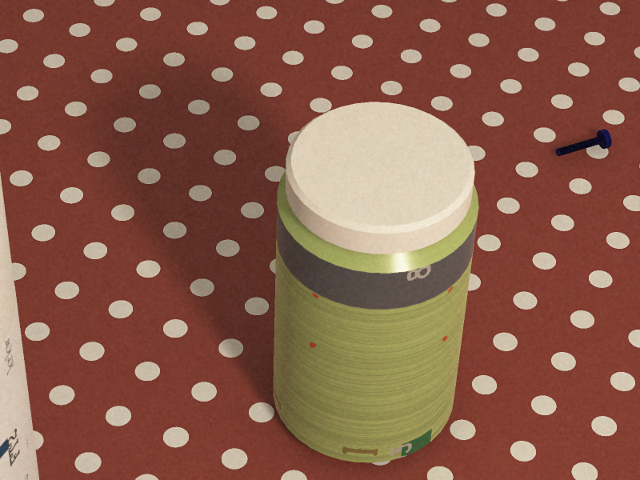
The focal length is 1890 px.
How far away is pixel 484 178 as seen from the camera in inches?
36.10

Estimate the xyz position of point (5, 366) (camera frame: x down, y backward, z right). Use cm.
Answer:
(4.3, -63.8, -10.6)

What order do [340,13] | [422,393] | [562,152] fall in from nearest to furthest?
[422,393] < [562,152] < [340,13]

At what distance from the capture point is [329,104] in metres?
0.95

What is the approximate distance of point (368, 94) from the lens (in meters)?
0.96

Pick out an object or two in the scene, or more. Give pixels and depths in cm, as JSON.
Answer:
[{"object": "bolt", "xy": [599, 140], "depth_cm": 93.0}]

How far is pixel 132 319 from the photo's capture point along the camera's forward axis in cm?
84.7

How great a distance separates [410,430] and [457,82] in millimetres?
247

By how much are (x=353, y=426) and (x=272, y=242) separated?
139 mm

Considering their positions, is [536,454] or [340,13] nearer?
[536,454]

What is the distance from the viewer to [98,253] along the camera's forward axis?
875 millimetres

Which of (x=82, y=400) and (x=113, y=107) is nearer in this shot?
(x=82, y=400)

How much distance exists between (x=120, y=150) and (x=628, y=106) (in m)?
0.26

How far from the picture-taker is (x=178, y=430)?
804mm

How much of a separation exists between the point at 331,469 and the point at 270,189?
0.555 feet

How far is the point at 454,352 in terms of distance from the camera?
0.77m

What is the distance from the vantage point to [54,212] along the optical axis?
2.927 ft

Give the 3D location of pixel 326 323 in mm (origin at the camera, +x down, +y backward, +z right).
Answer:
(32, -732, 2)
